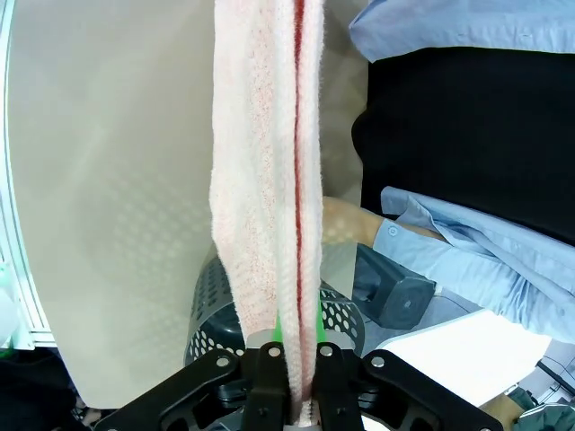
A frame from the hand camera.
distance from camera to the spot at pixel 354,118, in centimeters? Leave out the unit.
51.2

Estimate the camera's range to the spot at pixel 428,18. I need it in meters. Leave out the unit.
0.317

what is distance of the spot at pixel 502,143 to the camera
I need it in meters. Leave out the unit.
0.300

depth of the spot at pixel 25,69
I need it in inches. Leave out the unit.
13.3

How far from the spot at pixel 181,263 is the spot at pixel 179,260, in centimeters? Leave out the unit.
0.5

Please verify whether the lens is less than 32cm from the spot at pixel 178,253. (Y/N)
N

